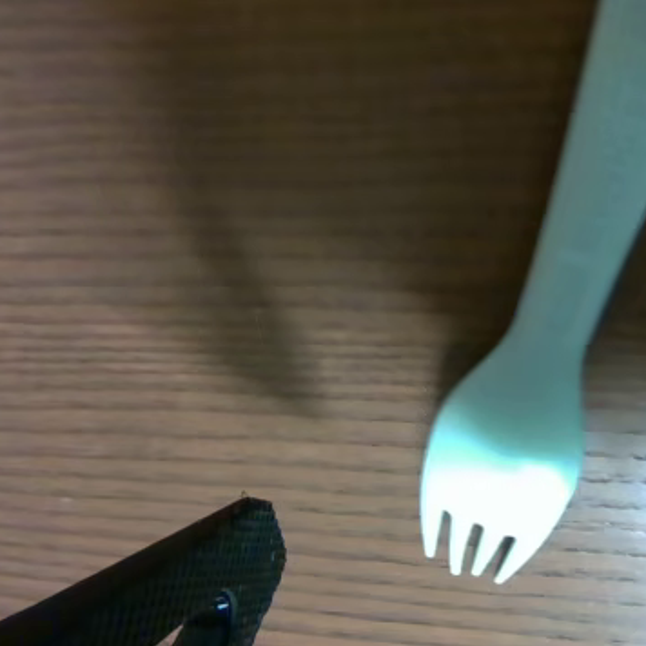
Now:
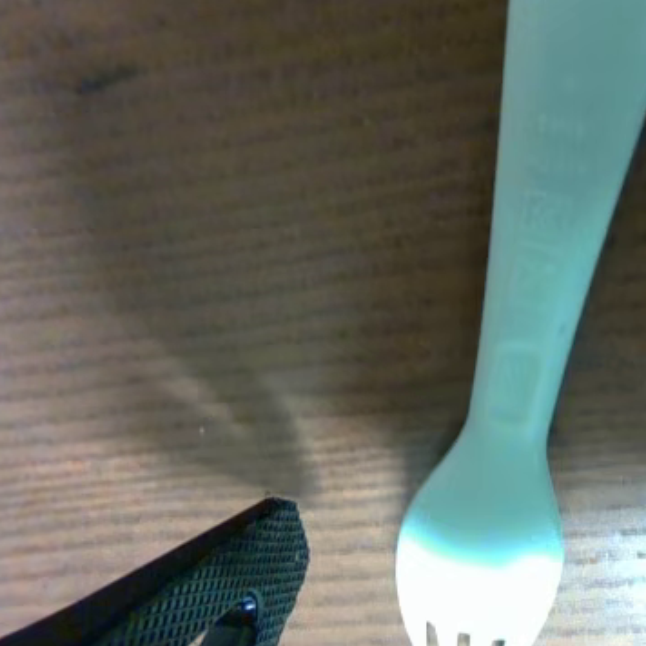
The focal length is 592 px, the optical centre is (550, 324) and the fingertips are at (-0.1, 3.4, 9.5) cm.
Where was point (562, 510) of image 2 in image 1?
[587, 428]
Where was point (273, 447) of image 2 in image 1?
[319, 336]
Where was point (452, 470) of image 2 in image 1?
[487, 377]
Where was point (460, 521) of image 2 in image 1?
[489, 426]
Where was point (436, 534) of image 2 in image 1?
[464, 436]
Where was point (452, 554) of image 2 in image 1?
[478, 457]
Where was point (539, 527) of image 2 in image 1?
[564, 440]
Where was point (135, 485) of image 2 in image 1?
[185, 357]
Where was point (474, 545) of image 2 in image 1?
[500, 450]
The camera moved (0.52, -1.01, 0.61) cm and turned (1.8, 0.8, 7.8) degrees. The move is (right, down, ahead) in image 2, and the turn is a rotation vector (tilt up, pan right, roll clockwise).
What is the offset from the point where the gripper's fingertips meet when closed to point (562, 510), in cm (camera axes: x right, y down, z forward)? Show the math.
Same point in image 1: (587, 428)
Lens distortion: small
Without the rotation = (587, 428) rotated by (-1.8, -0.8, -7.8) degrees = (594, 442)
Parallax in y = 442 − 510 = -68 px
Pixels from centre = 442 − 324 = 118 px
Depth = (focal length × move down − pixels from centre × move ahead) / parallax = (592 × (-1.01) − 118 × 0.61) / (-68) = (-597.92 − 71.98) / (-68) = -669.9 / (-68) = 9.9 cm
Right of the camera = (x − centre x) × depth / focal length = (562 − 550) × 9.9 / 592 = 0.2 cm
Down from the camera = (y − centre y) × depth / focal length = (510 − 324) × 9.9 / 592 = 3.1 cm
From the fingertips = (right, down, depth) − fingertips = (0.2, 3.1, 9.9) − (-0.1, 3.4, 9.5) = (0.3, -0.3, 0.4) cm
Between the fingers? yes
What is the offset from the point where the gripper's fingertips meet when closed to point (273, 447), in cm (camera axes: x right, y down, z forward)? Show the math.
Same point in image 1: (319, 336)
Lens distortion: small
Without the rotation = (319, 336) rotated by (-1.8, -0.8, -7.8) degrees = (314, 387)
Parallax in y = 387 − 447 = -60 px
Pixels from centre = 387 − 324 = 63 px
Depth = (focal length × move down − pixels from centre × move ahead) / parallax = (592 × (-1.01) − 63 × 0.61) / (-60) = (-597.92 − 38.43) / (-60) = -636.35 / (-60) = 10.6 cm
Right of the camera = (x − centre x) × depth / focal length = (273 − 550) × 10.6 / 592 = -5.0 cm
Down from the camera = (y − centre y) × depth / focal length = (447 − 324) × 10.6 / 592 = 2.2 cm
From the fingertips = (right, down, depth) − fingertips = (-5.0, 2.2, 10.6) − (-0.1, 3.4, 9.5) = (-4.9, -1.2, 1.1) cm
Between the fingers? maybe
